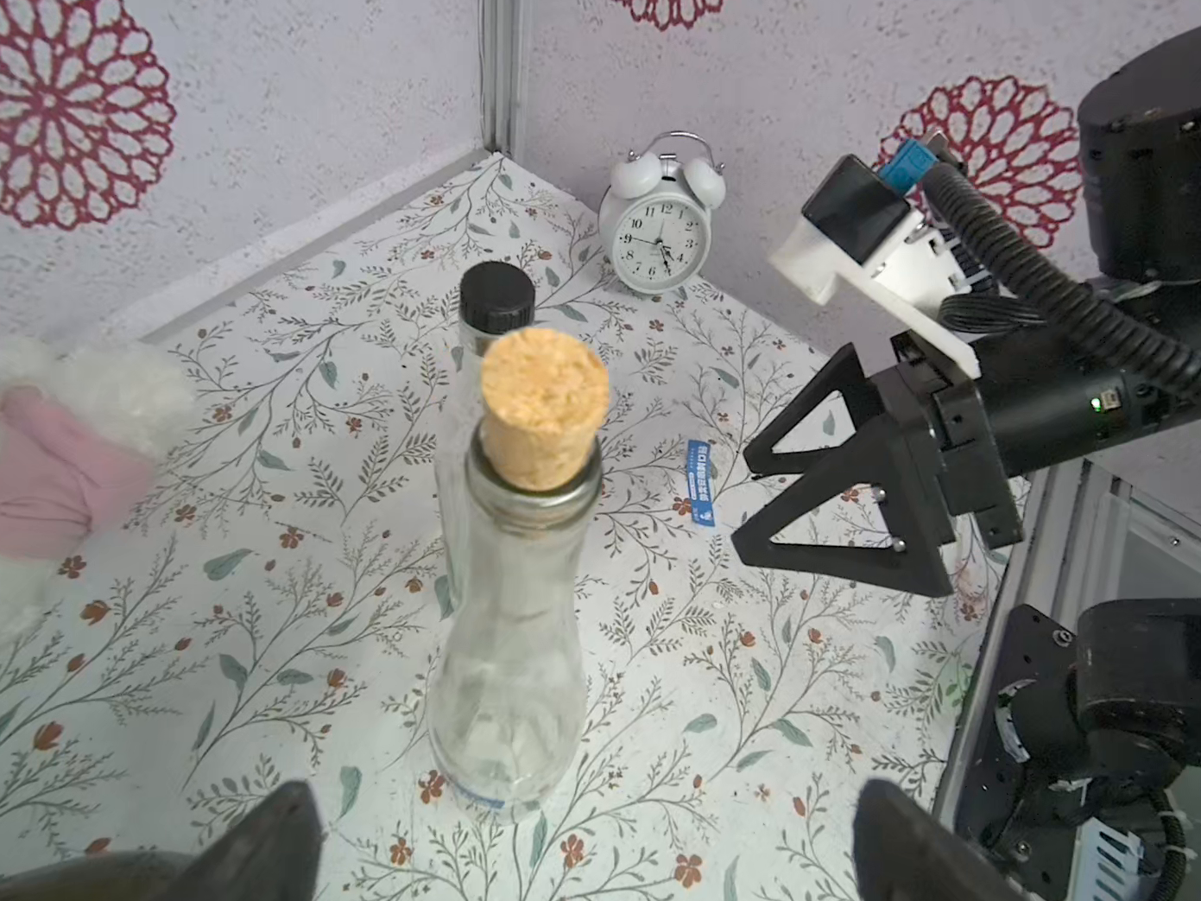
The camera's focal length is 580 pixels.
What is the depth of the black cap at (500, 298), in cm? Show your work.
Actual span ≈ 2.8 cm
Opposite edges: (459, 298), (534, 298)
Span in the image = 534 − 459 = 75 px
Distance from the camera = focal length × actual span / span in the image = 580 × 2.8 / 75 = 21.7 cm
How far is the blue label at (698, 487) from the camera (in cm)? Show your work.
Actual span ≈ 7.3 cm
Opposite edges: (695, 440), (702, 525)
Span in the image = √((702 − 695)² + (525 − 440)²) = 85 px
Distance from the camera = focal length × actual span / span in the image = 580 × 7.3 / 85 = 49.8 cm
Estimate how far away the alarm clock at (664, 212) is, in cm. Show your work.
Actual span ≈ 10.7 cm
Opposite edges: (605, 194), (710, 227)
Span in the image = √((710 − 605)² + (227 − 194)²) = 110 px
Distance from the camera = focal length × actual span / span in the image = 580 × 10.7 / 110 = 56.4 cm
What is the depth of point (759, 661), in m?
0.43
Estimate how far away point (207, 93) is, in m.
0.48
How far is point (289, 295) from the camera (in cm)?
55.4
